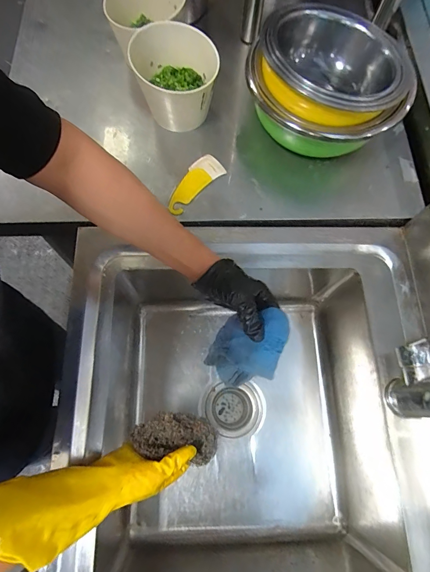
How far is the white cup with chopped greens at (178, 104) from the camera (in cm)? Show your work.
Edges: (173, 21), (173, 132)
True size ~ 18.8 cm
Size in pixels = 132 - 21 = 111 px
Focal length ~ 340 px
Depth = focal length * true size / size in pixels = 340 * 18.8 / 111 = 57.6 cm
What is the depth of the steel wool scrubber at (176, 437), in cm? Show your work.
Edges: (130, 434), (217, 445)
True size ~ 12.9 cm
Size in pixels = sqrt((217 - 130)**2 + (445 - 434)**2) = 88 px
Depth = focal length * true size / size in pixels = 340 * 12.9 / 88 = 49.8 cm
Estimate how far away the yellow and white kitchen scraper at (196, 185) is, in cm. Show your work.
Edges: (168, 208), (219, 162)
True size ~ 11.9 cm
Size in pixels = sqrt((219 - 168)**2 + (208 - 162)**2) = 69 px
Depth = focal length * true size / size in pixels = 340 * 11.9 / 69 = 58.6 cm
